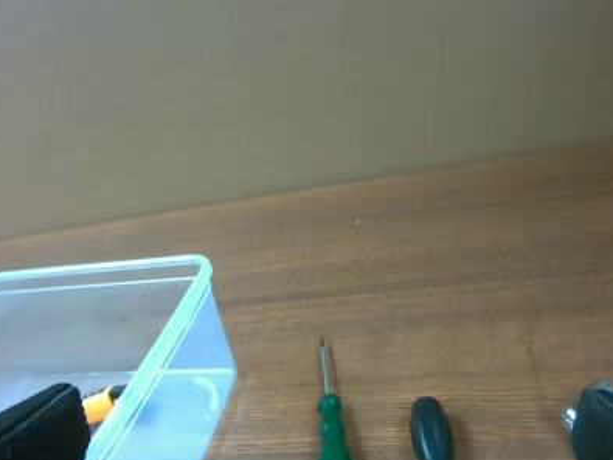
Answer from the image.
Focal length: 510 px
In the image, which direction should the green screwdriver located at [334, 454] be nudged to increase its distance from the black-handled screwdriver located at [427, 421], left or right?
Left
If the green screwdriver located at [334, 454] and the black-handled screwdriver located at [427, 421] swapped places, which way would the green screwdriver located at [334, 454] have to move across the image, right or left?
Right
